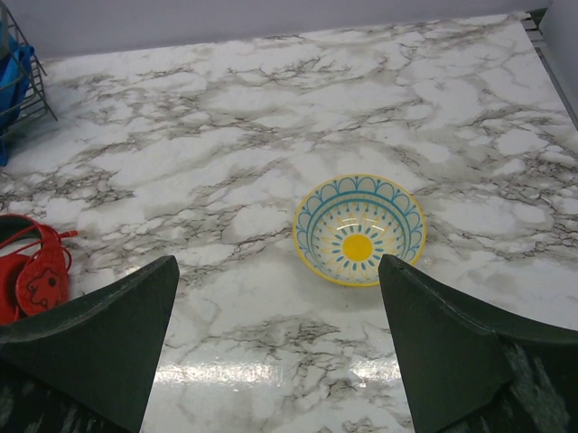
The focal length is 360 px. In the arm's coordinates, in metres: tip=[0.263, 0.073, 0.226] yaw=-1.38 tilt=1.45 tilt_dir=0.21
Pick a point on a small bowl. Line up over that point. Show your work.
Small bowl: pixel (358, 228)
Where the gripper would land: (317, 364)
Offset right in the picture ≈ 0.050 m
Offset up in the picture ≈ 0.135 m
Picture right, in the arm's axes = (cos(yaw), sin(yaw)) = (cos(-1.38), sin(-1.38)) = (0.190, -0.982)
Picture up, in the arm's axes = (-sin(yaw), cos(yaw)) = (0.982, 0.190)
Move = offset right × picture right + offset up × picture up = 0.050 × (0.190, -0.982) + 0.135 × (0.982, 0.190) = (0.142, -0.023) m
Target = tip + move = (0.263, 0.073) + (0.142, -0.023) = (0.405, 0.050) m
Length of the move = √(0.142² + (-0.023)²) = 0.144 m
Lined up already (within 0.02 m)? 0.144 ≥ 0.02, so no
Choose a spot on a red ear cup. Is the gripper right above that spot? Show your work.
Red ear cup: pixel (36, 280)
Where the gripper would land: (317, 364)
Offset right in the picture ≈ -0.264 m
Offset up in the picture ≈ 0.071 m
Picture right, in the arm's axes = (cos(yaw), sin(yaw)) = (cos(-1.38), sin(-1.38)) = (0.190, -0.982)
Picture up, in the arm's axes = (-sin(yaw), cos(yaw)) = (0.982, 0.190)
Move = offset right × picture right + offset up × picture up = -0.264 × (0.190, -0.982) + 0.071 × (0.982, 0.190) = (0.020, 0.273) m
Target = tip + move = (0.263, 0.073) + (0.020, 0.273) = (0.283, 0.346) m
Length of the move = √(0.020² + 0.273²) = 0.274 m
Lined up (within 0.02 m)? 0.274 ≥ 0.02, so no
